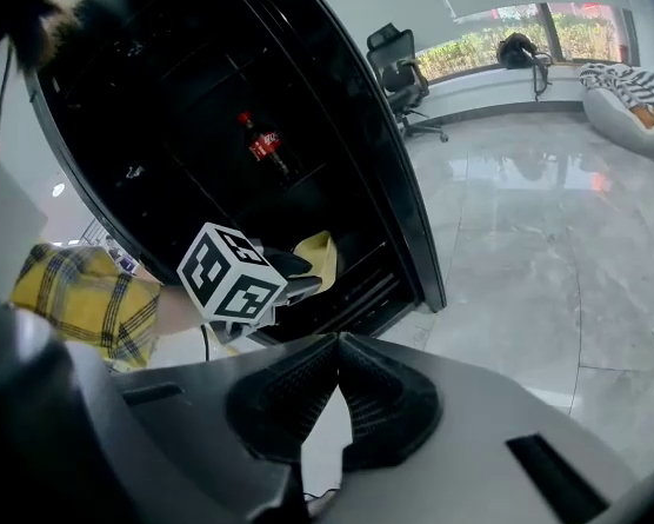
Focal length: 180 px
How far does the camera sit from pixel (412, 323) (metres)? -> 0.481 metres
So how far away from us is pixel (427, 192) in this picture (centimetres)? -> 77.5 centimetres
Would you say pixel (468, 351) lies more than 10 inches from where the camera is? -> yes
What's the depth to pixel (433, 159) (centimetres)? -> 92.6 centimetres
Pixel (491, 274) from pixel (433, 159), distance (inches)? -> 35.3 inches
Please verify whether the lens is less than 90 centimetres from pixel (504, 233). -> yes
